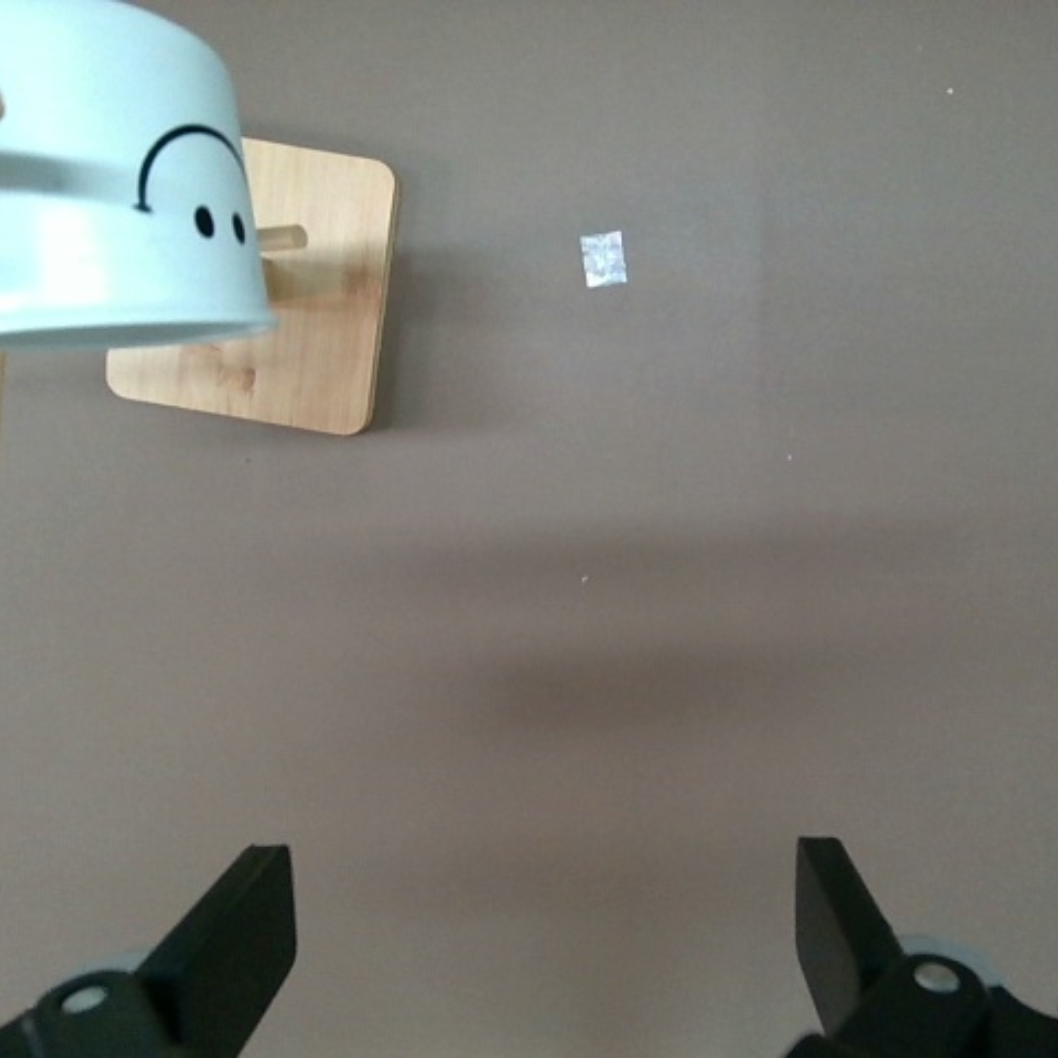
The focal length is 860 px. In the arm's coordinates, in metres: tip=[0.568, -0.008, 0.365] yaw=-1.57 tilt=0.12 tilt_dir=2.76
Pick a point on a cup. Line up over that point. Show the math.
Cup: pixel (91, 219)
Spot straight below the gripper: (614, 519)
Error right in the picture ~ -0.131 m
Error up in the picture ~ 0.137 m
Picture right, in the arm's axes = (cos(yaw), sin(yaw)) = (cos(-1.57), sin(-1.57)) = (0.001, -1.000)
Picture up, in the arm's axes = (-sin(yaw), cos(yaw)) = (1.000, 0.001)
Move = error right * picture right + error up * picture up = -0.131 * (0.001, -1.000) + 0.137 * (1.000, 0.001) = (0.137, 0.131) m
Target = tip + move = (0.568, -0.008) + (0.137, 0.131) = (0.705, 0.123) m
Length of the move = sqrt(0.137**2 + 0.131**2) = 0.190 m
Lined up before moving (within 0.02 m)? 0.190 >= 0.02, so no
